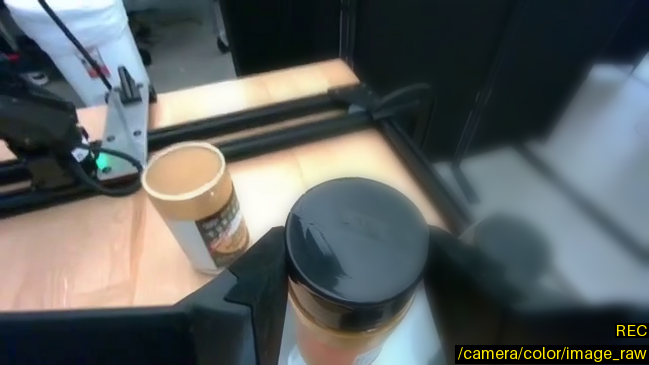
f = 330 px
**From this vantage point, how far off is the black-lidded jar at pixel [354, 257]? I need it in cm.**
9.2 cm

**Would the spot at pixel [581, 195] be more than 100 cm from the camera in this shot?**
yes

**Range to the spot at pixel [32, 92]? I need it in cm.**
28.2 cm

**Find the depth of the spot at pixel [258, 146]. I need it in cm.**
39.9 cm

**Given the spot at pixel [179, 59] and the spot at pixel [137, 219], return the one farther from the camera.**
the spot at pixel [179, 59]

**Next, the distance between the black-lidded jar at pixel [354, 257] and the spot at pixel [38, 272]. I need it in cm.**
35.3 cm

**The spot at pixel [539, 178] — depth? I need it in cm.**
153.0 cm

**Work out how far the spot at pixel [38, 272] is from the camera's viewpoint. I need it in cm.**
30.3 cm

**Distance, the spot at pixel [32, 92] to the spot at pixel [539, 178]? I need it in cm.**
177.1 cm

